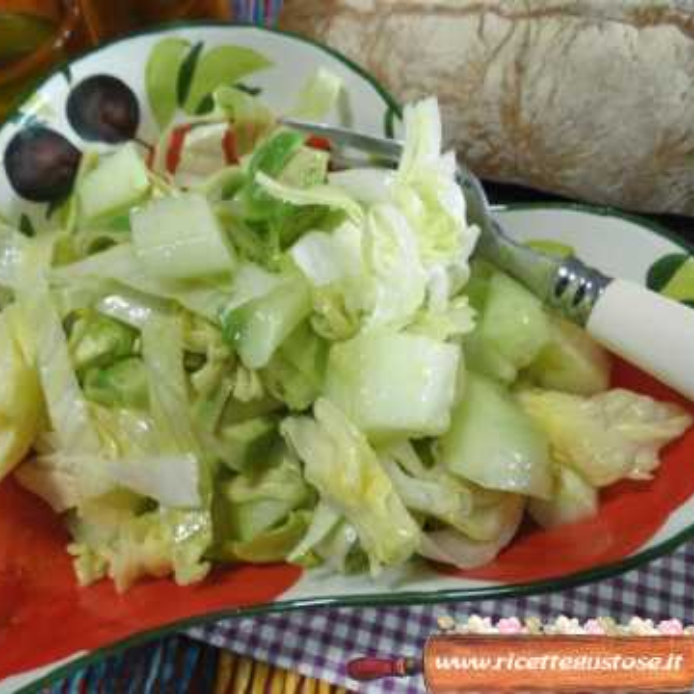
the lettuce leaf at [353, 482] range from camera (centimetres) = 29
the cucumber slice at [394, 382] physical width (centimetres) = 3
